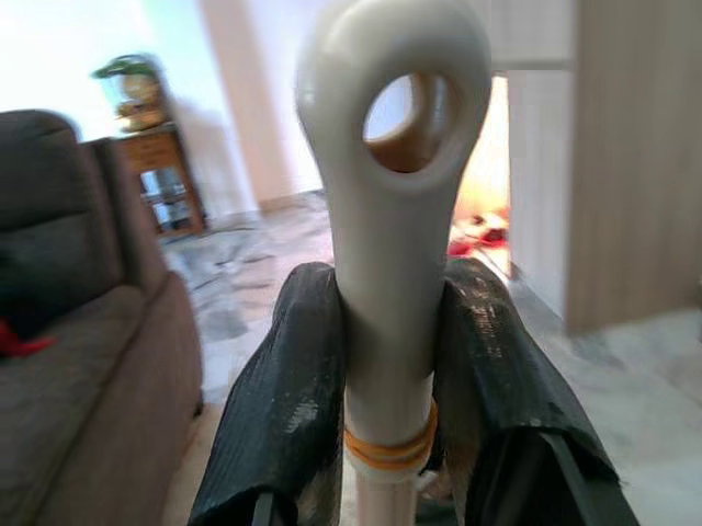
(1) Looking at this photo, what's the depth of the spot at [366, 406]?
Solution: 93 mm.
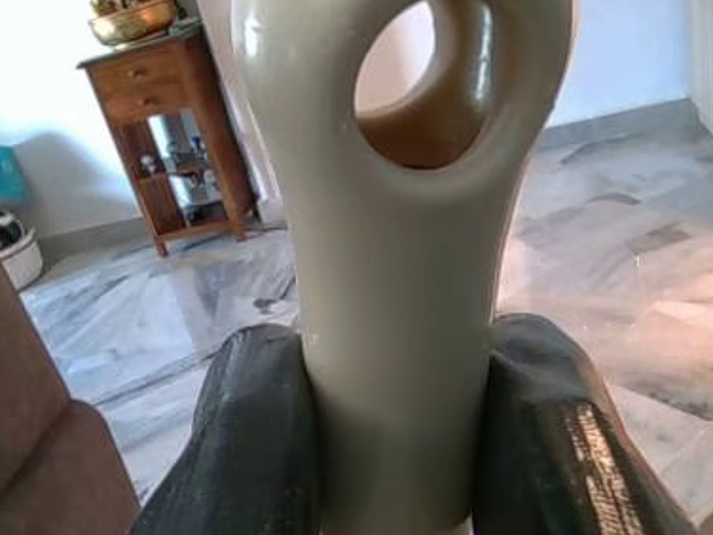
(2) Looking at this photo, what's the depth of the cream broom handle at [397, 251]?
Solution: 69 mm.
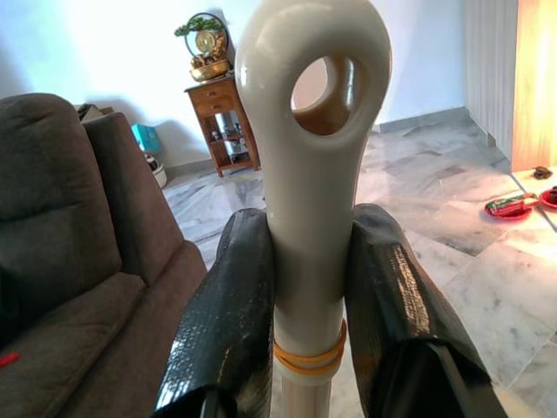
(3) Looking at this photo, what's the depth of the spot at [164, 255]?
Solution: 861 mm.
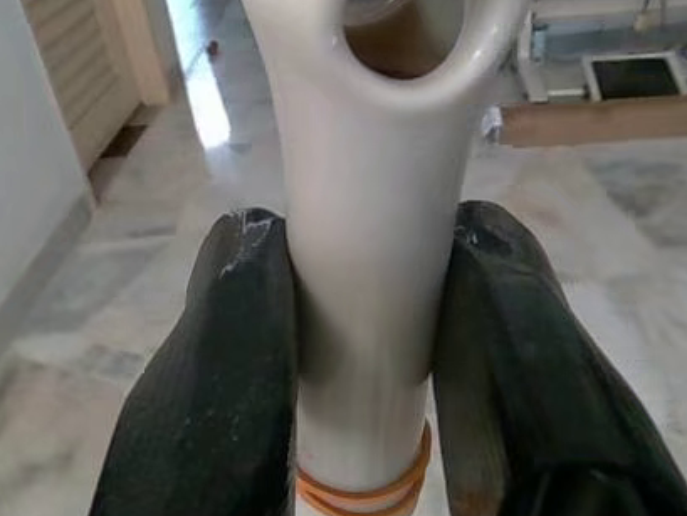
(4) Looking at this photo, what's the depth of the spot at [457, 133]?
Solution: 70 mm.
